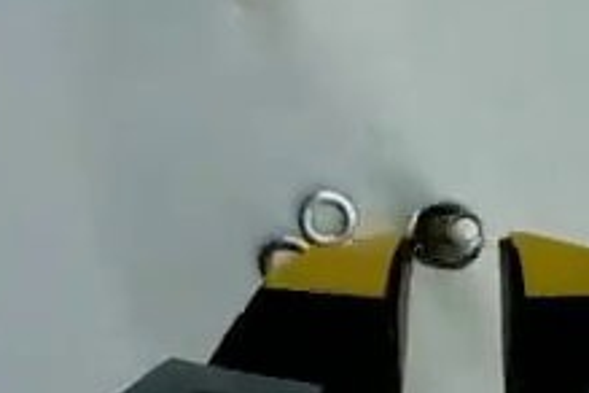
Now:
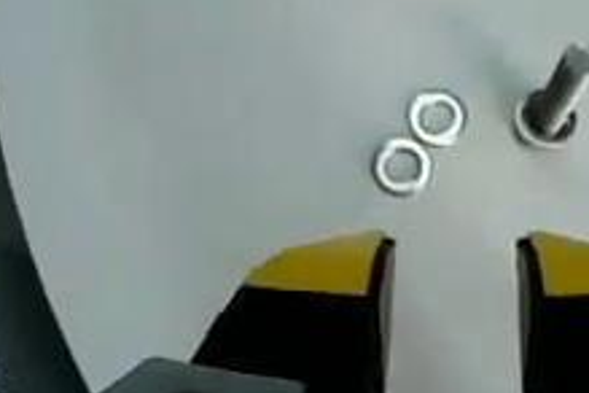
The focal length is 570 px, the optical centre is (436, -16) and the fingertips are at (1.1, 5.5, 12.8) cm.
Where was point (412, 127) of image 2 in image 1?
[304, 227]
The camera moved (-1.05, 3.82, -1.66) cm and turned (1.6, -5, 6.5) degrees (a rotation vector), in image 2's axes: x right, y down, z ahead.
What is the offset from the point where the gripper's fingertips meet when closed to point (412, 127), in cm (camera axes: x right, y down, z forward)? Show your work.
Same point in image 1: (304, 227)
Lens distortion: too large to triangulate
Depth by eye ≈ 18.3 cm
Right of the camera = (x - centre x) · depth / focal length = (412 - 436) · 18.3 / 570 = -0.8 cm
Down from the camera = (y - centre y) · depth / focal length = (127 - (-16)) · 18.3 / 570 = 4.6 cm
Offset = (right, down, depth) - fingertips = (-0.8, 4.6, 18.3) - (1.1, 5.5, 12.8) = (-1.9, -0.9, 5.5) cm
If I closed now, would that point be between the fingertips? no
